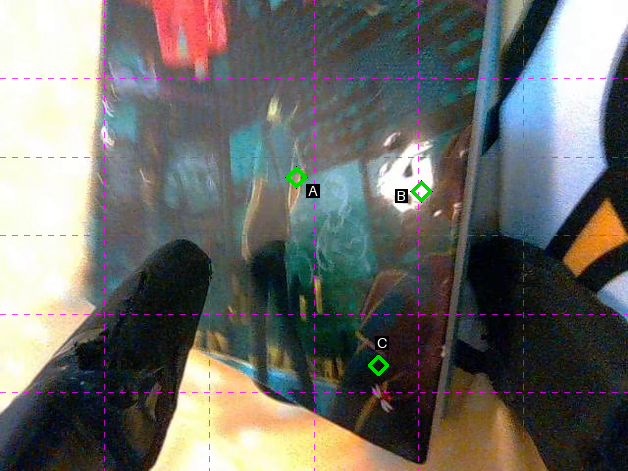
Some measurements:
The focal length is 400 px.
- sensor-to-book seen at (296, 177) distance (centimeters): 10.0
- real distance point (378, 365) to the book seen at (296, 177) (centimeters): 4.9
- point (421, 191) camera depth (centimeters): 7.9
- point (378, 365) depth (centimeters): 8.8
